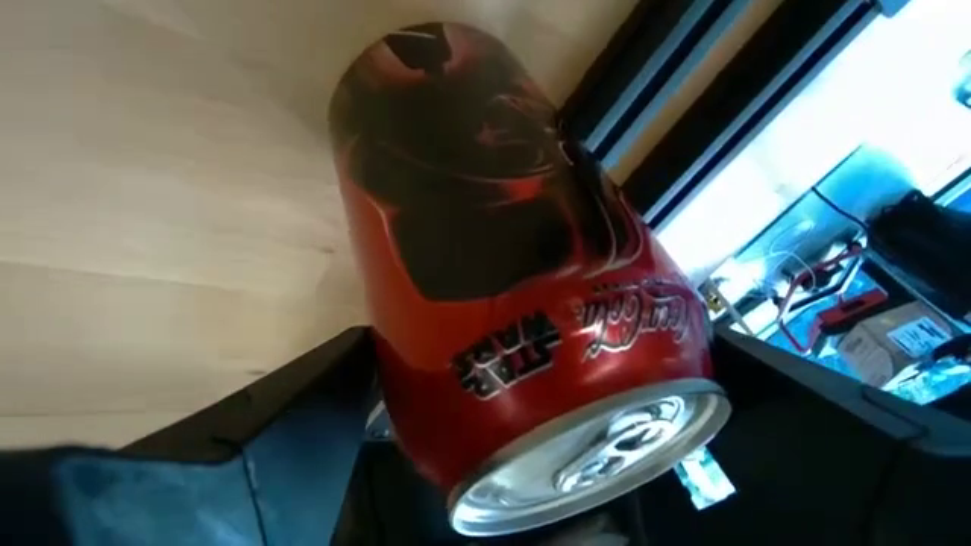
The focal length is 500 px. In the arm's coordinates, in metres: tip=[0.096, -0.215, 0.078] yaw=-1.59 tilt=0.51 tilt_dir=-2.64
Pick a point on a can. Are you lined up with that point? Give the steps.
Can: at (554, 399)
Where the gripper would land: (534, 356)
Offset right in the picture ≈ -0.008 m, after correcting for the viewing angle (in raw pixels, the point is right of the landing spot)
Offset up in the picture ≈ 0.028 m, after correcting for the viewing angle (in raw pixels, the point is below the landing spot)
Picture right, in the arm's axes = (cos(yaw), sin(yaw)) = (cos(-1.59), sin(-1.59)) = (-0.019, -1.000)
Picture up, in the arm's axes = (-sin(yaw), cos(yaw)) = (1.000, -0.019)
Move = offset right × picture right + offset up × picture up = -0.008 × (-0.019, -1.000) + 0.028 × (1.000, -0.019) = (0.028, 0.007) m
Target = tip + move = (0.096, -0.215) + (0.028, 0.007) = (0.124, -0.208) m
Length of the move = √(0.028² + 0.007²) = 0.029 m
Lined up (within 0.02 m)? 0.029 ≥ 0.02, so no
